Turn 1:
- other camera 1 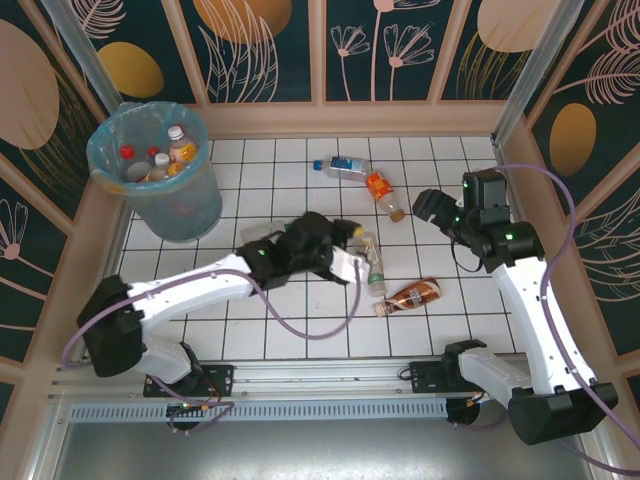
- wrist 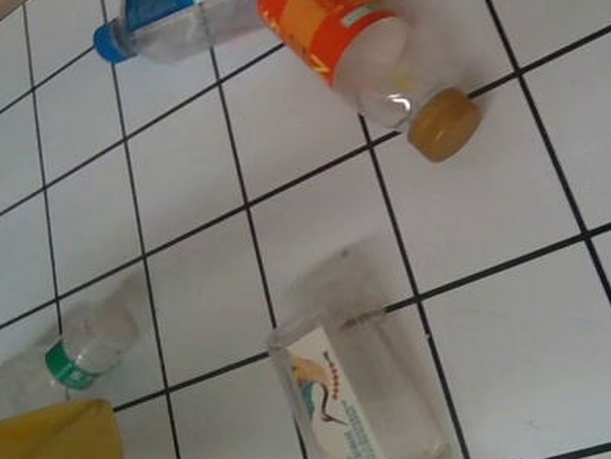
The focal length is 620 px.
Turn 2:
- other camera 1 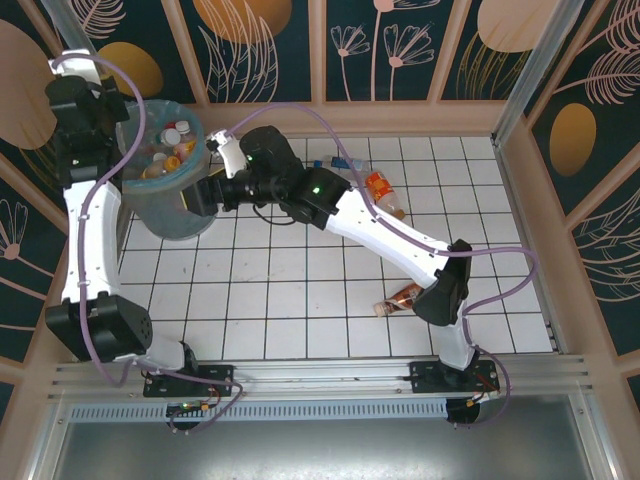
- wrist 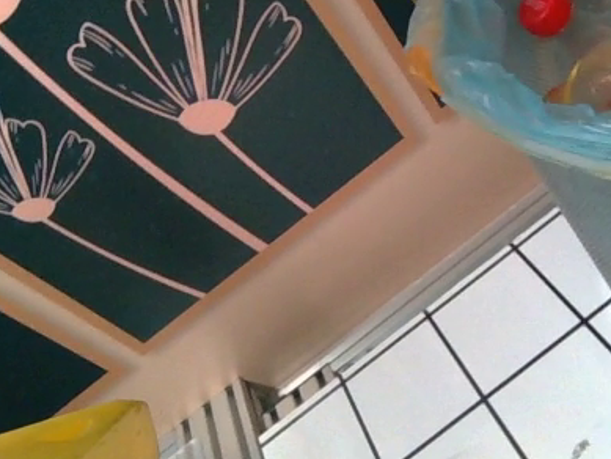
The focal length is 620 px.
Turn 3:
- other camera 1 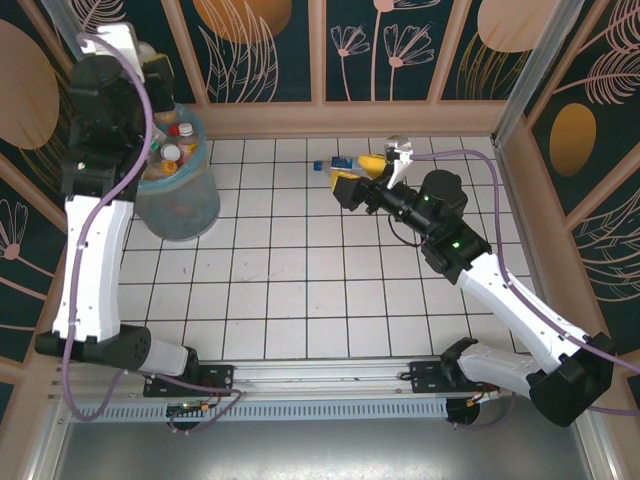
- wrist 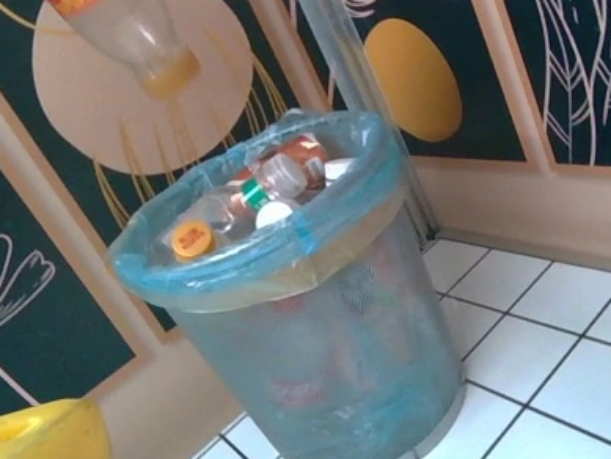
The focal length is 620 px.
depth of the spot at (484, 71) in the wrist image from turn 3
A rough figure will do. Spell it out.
Seventy centimetres
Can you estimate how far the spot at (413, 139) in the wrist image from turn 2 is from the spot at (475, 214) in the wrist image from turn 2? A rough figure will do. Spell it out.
Twelve centimetres
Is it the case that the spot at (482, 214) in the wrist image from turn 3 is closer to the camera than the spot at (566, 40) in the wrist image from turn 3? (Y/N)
N
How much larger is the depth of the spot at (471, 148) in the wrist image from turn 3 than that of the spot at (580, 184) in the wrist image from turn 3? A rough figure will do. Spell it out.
Eleven centimetres
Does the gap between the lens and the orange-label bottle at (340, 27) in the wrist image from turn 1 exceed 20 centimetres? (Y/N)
Y
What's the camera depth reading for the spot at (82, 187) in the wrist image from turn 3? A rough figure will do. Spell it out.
Seventy-two centimetres
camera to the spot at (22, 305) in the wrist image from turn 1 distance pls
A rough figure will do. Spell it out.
Fifty-five centimetres
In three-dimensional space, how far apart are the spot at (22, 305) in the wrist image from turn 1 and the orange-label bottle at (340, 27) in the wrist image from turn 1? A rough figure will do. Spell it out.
Thirty-eight centimetres
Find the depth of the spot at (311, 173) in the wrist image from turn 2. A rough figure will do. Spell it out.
Fifty-five centimetres
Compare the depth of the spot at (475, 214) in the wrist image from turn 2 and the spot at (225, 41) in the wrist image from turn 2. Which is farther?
The spot at (475, 214) in the wrist image from turn 2
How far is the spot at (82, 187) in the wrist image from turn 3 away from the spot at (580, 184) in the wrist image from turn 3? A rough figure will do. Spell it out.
Fifty-six centimetres
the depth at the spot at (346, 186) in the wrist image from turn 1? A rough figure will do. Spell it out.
Thirty-nine centimetres
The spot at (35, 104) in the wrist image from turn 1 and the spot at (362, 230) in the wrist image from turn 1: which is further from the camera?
The spot at (35, 104) in the wrist image from turn 1
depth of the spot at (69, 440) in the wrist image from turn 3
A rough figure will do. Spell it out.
Nine centimetres
